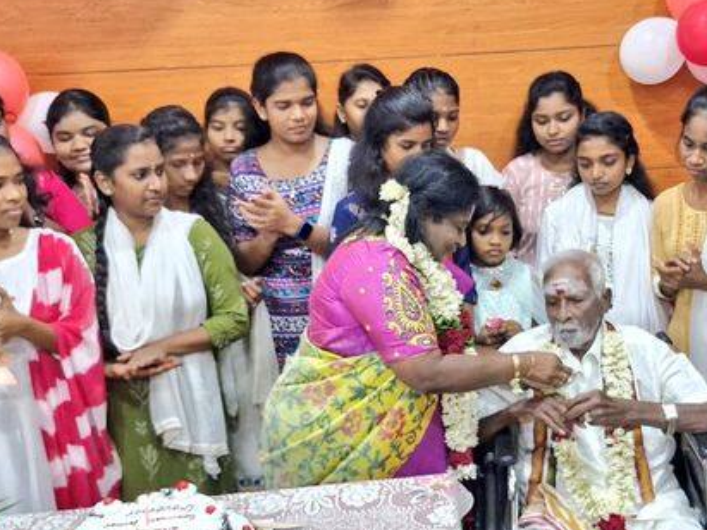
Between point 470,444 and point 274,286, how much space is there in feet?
3.84

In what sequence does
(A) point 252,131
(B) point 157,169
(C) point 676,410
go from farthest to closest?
(A) point 252,131, (B) point 157,169, (C) point 676,410

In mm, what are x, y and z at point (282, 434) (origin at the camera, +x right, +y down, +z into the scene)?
(-194, 479, 2675)

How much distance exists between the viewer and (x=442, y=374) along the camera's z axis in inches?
97.2

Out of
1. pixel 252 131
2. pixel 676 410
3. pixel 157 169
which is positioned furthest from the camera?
pixel 252 131

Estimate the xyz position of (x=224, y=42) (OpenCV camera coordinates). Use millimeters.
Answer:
(-559, -987, 4321)

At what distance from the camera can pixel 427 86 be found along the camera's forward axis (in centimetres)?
360

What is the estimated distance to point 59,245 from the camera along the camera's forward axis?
300cm

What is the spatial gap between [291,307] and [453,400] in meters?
1.05

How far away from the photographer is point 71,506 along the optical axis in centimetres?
297

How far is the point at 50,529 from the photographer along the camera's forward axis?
2.29m

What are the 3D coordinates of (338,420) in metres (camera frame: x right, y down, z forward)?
(-0.04, 0.43, 2.58)

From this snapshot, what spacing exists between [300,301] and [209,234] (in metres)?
0.48

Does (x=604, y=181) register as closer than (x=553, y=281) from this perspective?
No

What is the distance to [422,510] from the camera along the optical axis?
7.02ft

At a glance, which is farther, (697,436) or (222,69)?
(222,69)

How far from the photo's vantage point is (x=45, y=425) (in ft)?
9.66

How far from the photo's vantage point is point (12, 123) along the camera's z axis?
13.5 feet

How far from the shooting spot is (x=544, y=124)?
3.71m

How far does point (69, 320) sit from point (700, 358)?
2.10 metres

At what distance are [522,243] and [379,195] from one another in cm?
98

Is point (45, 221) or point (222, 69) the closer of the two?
point (45, 221)

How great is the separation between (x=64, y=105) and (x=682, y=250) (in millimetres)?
2352
